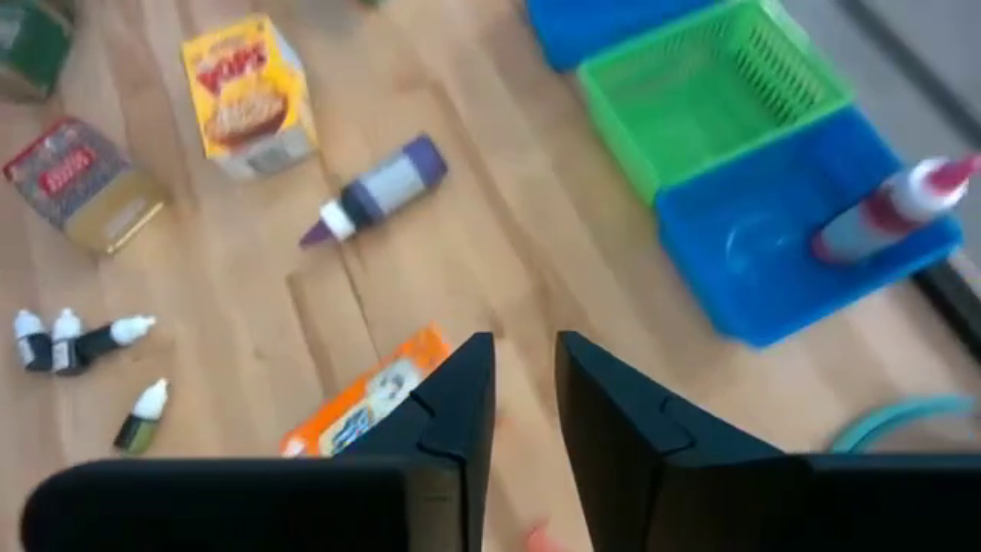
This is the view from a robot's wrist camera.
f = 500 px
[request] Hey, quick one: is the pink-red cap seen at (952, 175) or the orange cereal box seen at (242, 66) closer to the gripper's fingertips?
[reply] the pink-red cap
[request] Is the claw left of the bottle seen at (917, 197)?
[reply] yes
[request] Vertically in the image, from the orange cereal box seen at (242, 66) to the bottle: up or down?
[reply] down
